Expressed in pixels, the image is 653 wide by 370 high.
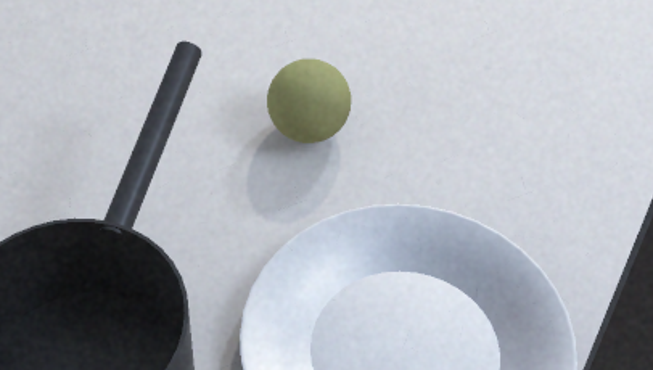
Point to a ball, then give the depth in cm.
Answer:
(309,100), 91.9 cm

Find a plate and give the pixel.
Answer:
(407, 351)

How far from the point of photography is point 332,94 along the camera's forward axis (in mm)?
925

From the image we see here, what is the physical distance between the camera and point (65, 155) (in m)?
0.96

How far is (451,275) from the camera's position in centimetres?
88.3

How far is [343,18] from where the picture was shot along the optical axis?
1.07 meters

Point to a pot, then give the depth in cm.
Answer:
(79, 332), 84.6 cm

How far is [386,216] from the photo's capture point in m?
0.90

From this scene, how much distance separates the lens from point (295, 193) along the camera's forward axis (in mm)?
939

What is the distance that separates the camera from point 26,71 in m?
1.02

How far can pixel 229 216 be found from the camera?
3.027 feet
